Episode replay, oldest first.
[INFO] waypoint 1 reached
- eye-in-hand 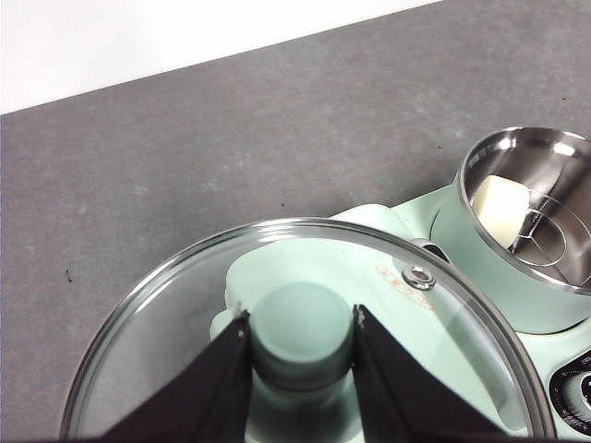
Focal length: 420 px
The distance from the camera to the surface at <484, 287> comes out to thirty-three centimetres.
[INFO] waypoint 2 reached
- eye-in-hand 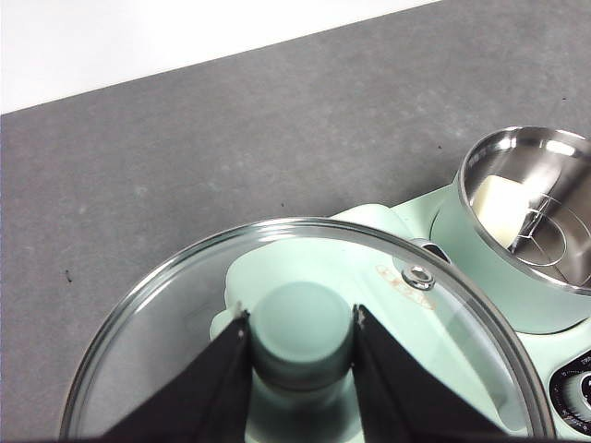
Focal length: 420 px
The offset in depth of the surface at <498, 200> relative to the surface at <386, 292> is eighteen centimetres.
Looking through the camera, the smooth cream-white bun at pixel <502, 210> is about thirty-four centimetres away.
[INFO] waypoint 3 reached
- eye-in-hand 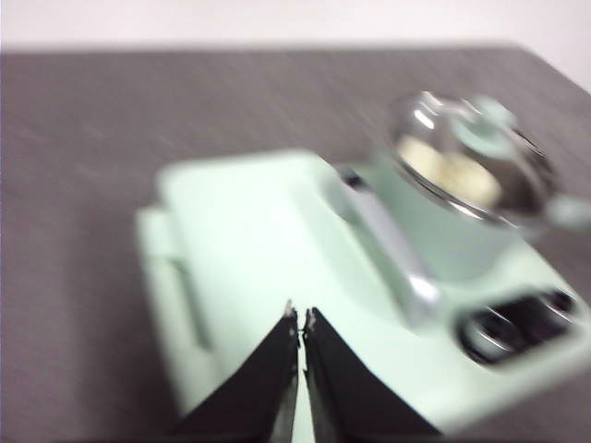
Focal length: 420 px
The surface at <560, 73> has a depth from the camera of ninety-three centimetres.
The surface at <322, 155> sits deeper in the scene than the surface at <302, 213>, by twenty-one centimetres.
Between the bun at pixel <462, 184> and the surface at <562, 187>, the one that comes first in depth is the bun at pixel <462, 184>.
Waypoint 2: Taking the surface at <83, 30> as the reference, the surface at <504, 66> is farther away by thirteen centimetres.
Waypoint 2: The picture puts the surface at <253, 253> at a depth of eighteen centimetres.
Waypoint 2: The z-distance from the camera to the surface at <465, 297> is sixteen centimetres.
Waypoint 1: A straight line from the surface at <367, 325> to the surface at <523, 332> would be thirty centimetres long.
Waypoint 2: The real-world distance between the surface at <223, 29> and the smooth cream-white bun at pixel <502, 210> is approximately forty-six centimetres.
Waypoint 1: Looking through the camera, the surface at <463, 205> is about thirty-two centimetres away.
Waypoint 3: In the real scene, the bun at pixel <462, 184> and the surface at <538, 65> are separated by seventy-three centimetres, point to point.
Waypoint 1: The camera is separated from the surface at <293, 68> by sixty-two centimetres.
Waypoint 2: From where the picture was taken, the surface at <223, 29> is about fifty-nine centimetres away.
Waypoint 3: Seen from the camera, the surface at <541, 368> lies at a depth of thirty-four centimetres.
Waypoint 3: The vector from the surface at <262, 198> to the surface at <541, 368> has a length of twenty-seven centimetres.
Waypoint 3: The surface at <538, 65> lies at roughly ninety-three centimetres from the camera.
